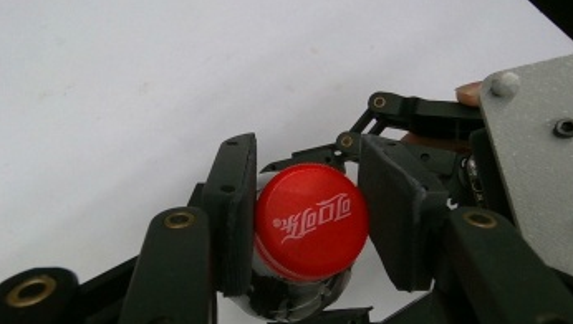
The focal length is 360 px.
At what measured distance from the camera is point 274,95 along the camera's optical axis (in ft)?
1.030

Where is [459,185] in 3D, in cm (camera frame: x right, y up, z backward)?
(7.0, -1.0, -14.5)

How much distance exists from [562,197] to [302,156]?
10.5 cm

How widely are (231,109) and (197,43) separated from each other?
7.0 cm

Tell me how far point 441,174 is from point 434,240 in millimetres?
72

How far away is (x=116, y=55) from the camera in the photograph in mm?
302

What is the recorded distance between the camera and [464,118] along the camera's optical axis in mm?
143

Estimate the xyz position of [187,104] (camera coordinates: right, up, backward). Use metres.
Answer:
(-0.082, 0.048, -0.299)

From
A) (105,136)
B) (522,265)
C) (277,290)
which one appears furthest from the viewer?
(105,136)

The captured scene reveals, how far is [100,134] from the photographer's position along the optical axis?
280mm

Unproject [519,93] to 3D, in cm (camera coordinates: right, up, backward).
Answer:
(6.0, 1.8, -9.3)

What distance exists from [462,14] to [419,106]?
288 millimetres

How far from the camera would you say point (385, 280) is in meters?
0.283

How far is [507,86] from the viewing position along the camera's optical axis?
0.306ft

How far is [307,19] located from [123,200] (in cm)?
23.1

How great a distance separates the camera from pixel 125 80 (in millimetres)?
296

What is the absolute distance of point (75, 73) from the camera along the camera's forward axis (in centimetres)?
29.1

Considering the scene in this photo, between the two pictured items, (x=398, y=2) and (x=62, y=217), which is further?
(x=398, y=2)

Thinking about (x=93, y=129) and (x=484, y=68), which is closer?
(x=93, y=129)

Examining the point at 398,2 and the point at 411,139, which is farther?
the point at 398,2

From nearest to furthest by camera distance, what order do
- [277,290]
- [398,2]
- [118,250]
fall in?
[277,290] → [118,250] → [398,2]

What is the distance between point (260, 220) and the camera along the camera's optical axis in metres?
0.095

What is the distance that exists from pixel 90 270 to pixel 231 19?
0.785 feet
